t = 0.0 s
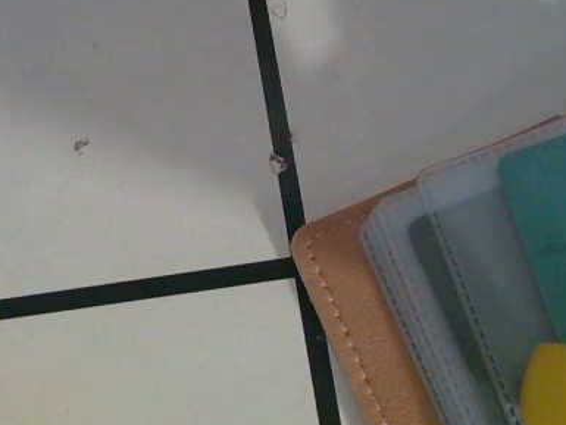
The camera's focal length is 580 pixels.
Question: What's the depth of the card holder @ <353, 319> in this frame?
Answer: About 0.108 m

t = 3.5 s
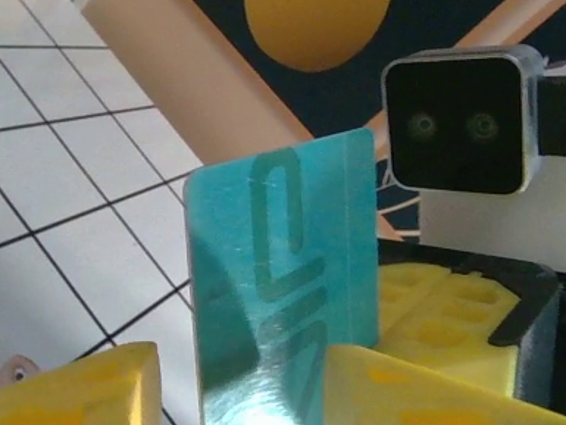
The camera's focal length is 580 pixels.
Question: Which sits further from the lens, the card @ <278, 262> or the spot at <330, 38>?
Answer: The spot at <330, 38>

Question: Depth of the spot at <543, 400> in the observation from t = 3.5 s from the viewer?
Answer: About 0.150 m

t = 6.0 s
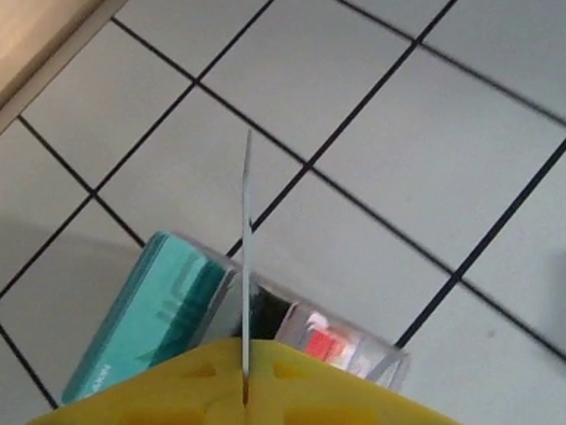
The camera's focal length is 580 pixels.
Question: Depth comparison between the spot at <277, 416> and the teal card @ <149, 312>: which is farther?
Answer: The teal card @ <149, 312>

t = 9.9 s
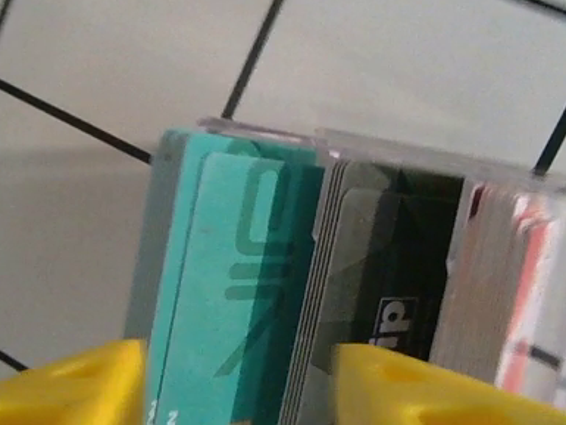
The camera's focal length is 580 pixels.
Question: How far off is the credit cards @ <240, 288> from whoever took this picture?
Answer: About 0.147 m

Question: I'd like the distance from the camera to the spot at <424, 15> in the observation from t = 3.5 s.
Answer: About 0.639 m

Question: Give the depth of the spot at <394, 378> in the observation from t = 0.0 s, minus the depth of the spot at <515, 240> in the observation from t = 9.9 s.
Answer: -0.033 m

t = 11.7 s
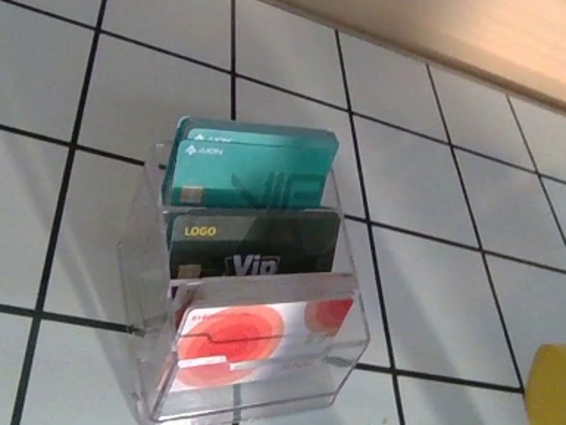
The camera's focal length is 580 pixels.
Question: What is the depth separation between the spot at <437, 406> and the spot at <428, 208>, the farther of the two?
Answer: About 0.091 m

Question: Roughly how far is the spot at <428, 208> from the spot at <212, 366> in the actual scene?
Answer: About 0.232 m

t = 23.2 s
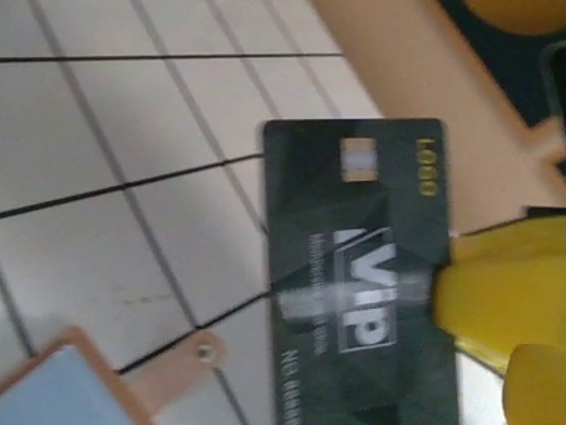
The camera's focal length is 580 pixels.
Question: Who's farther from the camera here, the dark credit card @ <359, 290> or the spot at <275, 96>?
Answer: The spot at <275, 96>

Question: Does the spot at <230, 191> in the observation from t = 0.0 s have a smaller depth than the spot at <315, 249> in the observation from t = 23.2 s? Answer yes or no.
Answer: Yes

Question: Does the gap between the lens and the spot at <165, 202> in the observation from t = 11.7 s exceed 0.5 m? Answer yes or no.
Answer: No

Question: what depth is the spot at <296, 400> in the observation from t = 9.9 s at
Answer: About 0.151 m

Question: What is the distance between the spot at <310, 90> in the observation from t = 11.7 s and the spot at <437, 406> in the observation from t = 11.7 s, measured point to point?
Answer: About 0.235 m

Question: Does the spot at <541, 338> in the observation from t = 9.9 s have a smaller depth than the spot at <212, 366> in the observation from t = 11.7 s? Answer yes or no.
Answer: Yes

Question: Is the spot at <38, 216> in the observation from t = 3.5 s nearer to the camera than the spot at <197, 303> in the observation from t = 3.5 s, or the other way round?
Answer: The spot at <197, 303> in the observation from t = 3.5 s

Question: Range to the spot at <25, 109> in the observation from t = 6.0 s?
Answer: About 0.407 m

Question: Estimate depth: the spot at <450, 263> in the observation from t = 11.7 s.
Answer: About 0.420 m

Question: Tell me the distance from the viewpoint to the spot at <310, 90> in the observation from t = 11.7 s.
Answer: About 0.446 m

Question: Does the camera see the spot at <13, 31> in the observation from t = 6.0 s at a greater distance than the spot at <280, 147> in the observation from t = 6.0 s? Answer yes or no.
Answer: Yes

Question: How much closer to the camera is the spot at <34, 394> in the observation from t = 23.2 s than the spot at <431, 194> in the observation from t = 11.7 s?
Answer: 0.187 m

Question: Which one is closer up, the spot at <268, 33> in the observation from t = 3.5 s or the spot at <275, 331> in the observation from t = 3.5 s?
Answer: The spot at <275, 331> in the observation from t = 3.5 s

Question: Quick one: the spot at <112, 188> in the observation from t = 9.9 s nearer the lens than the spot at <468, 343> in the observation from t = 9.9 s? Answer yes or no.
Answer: No

